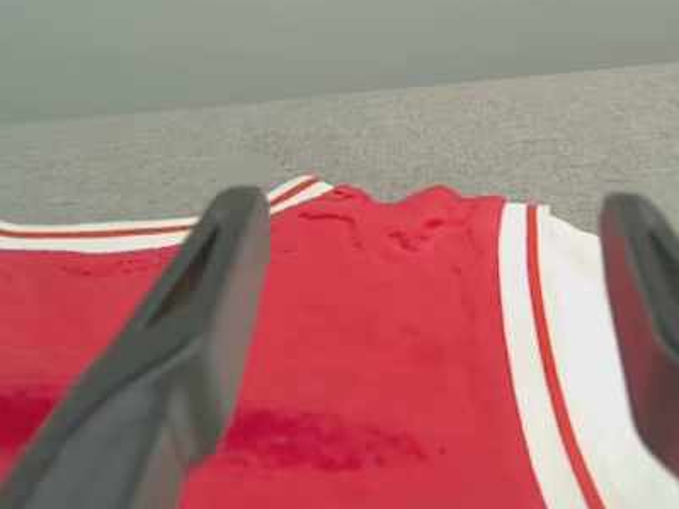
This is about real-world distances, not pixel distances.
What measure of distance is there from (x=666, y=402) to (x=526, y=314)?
15.6cm

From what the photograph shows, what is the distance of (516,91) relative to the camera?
0.364 metres

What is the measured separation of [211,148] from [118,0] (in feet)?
0.873

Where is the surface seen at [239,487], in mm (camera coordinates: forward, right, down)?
(214, -24, 56)

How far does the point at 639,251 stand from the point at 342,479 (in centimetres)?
13.4

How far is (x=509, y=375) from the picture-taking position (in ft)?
0.734

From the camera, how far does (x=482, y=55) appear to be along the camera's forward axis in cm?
55.9

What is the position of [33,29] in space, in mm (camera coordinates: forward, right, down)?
(580, -212, -156)

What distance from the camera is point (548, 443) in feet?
0.678

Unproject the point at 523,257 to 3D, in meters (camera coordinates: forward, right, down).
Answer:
(0.254, 0.056, 0.001)

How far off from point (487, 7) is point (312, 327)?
356 millimetres

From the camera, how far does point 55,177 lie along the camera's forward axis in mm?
338

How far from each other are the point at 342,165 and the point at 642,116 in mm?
125

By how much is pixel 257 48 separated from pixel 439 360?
1.276 ft

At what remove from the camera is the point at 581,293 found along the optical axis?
0.791 feet

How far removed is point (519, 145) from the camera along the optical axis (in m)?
0.324

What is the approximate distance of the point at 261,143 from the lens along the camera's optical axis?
34.5 centimetres

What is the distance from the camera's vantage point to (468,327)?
0.786ft
